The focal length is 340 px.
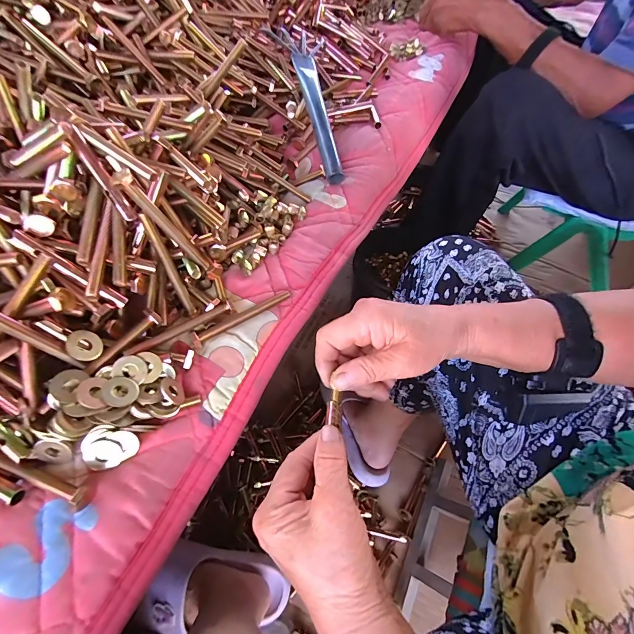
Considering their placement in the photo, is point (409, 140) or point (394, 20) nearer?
point (409, 140)

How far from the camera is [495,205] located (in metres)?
1.14

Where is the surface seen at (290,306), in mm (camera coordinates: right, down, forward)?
(-27, -11, 348)

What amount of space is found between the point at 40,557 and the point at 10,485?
5.1 cm

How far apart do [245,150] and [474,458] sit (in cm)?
44.3

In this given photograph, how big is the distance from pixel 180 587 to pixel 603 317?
555mm

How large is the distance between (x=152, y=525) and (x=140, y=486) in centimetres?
2.8

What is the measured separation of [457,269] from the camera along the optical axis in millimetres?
407

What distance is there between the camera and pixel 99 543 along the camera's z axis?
0.750 ft

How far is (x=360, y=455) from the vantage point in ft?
2.06

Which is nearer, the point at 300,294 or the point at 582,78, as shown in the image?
the point at 300,294

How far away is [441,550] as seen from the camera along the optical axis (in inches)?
24.04

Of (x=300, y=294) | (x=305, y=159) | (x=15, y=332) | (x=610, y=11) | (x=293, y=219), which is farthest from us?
(x=610, y=11)

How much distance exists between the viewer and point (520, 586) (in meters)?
0.26

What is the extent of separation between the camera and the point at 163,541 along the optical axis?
24.5 centimetres

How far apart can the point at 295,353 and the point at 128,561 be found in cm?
59.4

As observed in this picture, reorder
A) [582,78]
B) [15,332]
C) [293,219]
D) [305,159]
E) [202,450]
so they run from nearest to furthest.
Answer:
1. [15,332]
2. [202,450]
3. [293,219]
4. [305,159]
5. [582,78]

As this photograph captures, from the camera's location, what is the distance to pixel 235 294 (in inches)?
13.85

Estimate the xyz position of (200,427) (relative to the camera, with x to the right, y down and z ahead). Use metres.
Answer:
(-0.095, 0.090, 0.280)

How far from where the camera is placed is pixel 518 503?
1.002 feet

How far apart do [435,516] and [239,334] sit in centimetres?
55.7

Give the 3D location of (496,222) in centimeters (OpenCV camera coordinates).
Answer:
(58.5, -30.9, 111.4)

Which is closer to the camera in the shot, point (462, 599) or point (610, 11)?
point (462, 599)
